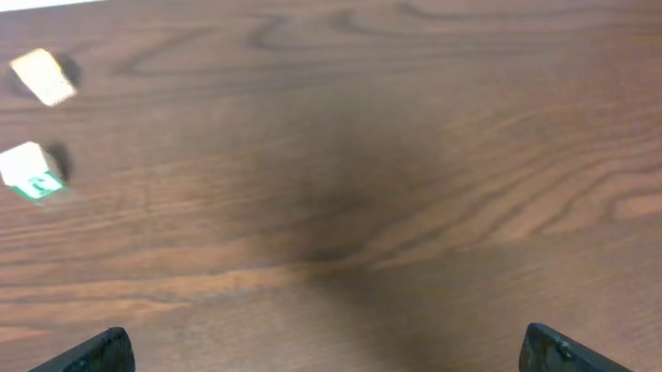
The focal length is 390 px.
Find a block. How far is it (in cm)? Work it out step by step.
Pixel: (38, 68)
Edge pixels: (30, 87), (59, 65)
Apparent size = sqrt((59 - 30)**2 + (87 - 65)**2) = 36 px
Real size ~ 3.2 cm
Depth = focal length * real size / apparent size = 390 * 3.2 / 36 = 34.7 cm
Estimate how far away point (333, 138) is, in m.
0.360
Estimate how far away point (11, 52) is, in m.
0.388
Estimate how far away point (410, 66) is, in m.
0.398
